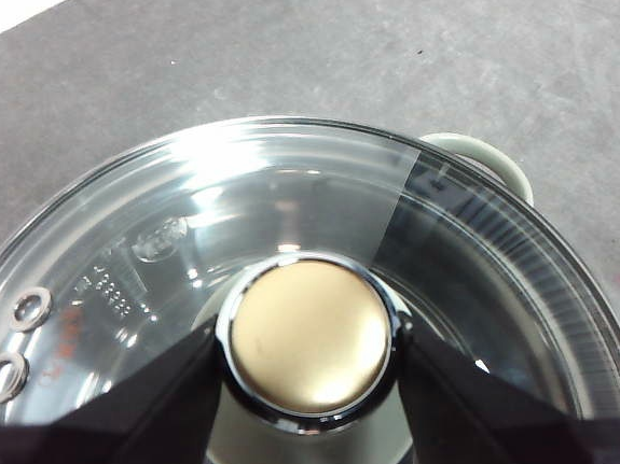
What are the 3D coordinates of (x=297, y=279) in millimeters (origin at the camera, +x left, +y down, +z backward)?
(3, 11, -118)

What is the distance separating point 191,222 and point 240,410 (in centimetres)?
12.8

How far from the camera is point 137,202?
0.21m

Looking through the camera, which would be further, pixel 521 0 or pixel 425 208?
pixel 521 0

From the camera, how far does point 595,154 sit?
0.40 metres

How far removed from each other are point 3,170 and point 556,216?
41.9 cm

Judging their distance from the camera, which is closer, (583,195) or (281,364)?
(281,364)

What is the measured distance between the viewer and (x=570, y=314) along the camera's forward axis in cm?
19.5

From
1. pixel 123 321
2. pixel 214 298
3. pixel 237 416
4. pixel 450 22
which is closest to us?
pixel 237 416

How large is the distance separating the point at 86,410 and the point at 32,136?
36.8 cm

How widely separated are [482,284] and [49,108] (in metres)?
0.36

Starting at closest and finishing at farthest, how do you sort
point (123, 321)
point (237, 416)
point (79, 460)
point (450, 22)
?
point (79, 460) → point (237, 416) → point (123, 321) → point (450, 22)

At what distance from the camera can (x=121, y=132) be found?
15.37 inches

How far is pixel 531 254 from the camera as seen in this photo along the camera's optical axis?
8.22 inches

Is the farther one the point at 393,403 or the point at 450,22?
the point at 450,22

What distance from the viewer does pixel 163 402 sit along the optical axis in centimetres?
8.6

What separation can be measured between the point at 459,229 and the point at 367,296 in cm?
12.3

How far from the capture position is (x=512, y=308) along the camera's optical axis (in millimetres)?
213

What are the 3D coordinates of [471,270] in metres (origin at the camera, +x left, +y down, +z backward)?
(-0.075, 0.018, -0.227)

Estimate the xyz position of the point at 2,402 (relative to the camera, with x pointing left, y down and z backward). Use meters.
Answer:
(0.106, 0.059, -0.170)

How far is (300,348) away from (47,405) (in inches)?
5.14

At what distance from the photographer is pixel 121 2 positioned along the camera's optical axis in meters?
0.47

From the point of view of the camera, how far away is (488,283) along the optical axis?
22.1 cm
